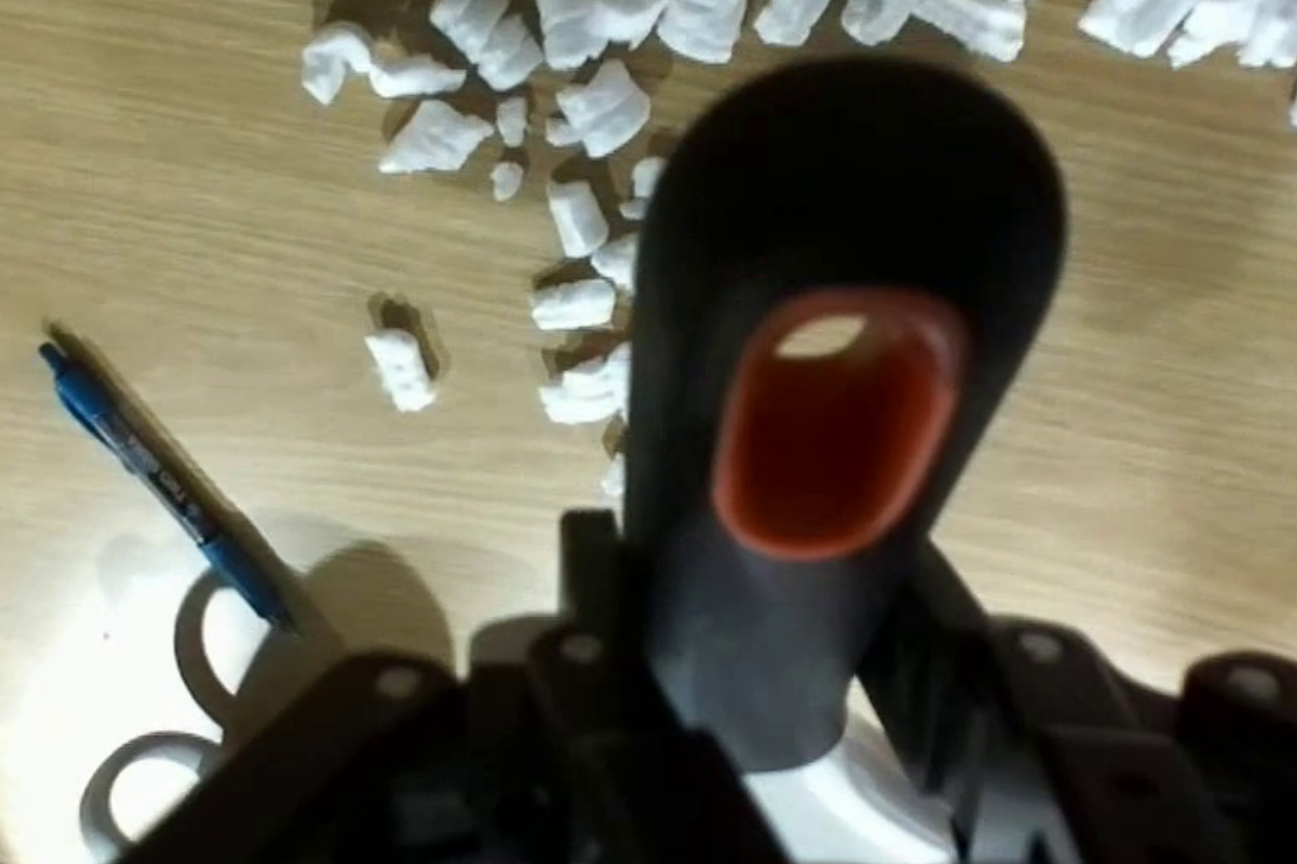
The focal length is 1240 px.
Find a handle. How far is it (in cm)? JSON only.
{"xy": [854, 202], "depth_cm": 9.9}
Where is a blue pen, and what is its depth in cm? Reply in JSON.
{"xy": [87, 396], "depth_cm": 42.0}
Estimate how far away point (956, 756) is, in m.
0.13
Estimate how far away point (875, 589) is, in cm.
13.6
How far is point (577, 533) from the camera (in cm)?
15.8
